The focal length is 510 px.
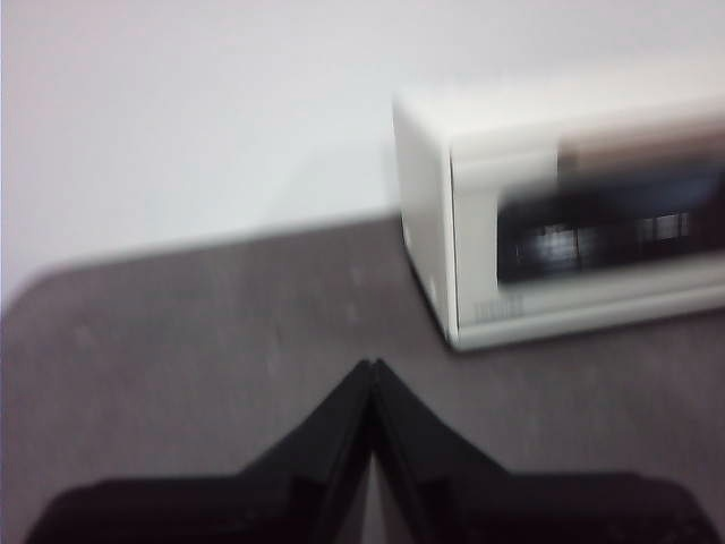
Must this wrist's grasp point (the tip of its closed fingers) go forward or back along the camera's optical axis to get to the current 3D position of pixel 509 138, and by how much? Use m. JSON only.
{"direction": "forward", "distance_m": 0.226}

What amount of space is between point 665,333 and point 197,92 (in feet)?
1.91

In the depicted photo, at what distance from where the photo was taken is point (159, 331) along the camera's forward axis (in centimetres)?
55.7

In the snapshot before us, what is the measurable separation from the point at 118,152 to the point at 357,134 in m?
0.31

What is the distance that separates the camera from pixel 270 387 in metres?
0.46

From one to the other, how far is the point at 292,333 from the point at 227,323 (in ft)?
0.27

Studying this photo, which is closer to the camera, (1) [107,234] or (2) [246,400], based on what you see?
(2) [246,400]

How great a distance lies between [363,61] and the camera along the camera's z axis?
2.134 ft

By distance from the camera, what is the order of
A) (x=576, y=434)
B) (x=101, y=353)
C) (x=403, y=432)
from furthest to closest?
1. (x=101, y=353)
2. (x=576, y=434)
3. (x=403, y=432)

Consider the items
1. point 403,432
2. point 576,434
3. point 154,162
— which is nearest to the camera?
point 403,432

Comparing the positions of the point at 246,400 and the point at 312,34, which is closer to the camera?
the point at 246,400

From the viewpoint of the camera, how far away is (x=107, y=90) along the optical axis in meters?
0.63

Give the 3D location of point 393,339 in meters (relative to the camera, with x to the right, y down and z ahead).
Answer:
(0.022, 0.065, 0.499)

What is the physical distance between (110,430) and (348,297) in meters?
0.26

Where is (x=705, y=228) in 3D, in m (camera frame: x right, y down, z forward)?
(0.262, -0.035, 0.406)

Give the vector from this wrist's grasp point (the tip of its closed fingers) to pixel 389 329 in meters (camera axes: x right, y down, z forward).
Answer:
(0.017, 0.027, 0.392)

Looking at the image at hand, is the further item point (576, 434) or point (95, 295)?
point (95, 295)

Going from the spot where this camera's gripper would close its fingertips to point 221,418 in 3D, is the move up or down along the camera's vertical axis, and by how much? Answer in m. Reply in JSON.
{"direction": "down", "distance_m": 0.092}

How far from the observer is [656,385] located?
1.332ft

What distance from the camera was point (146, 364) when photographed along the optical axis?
50.7 centimetres

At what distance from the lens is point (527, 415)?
0.39 meters

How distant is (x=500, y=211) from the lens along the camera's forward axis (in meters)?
0.37

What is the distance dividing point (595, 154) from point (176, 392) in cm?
39.5

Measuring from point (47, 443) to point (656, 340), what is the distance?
0.52 meters

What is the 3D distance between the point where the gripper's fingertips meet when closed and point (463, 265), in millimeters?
280

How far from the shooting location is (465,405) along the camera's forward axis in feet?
1.34

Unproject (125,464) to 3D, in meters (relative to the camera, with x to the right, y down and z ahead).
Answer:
(-0.188, 0.146, 0.396)
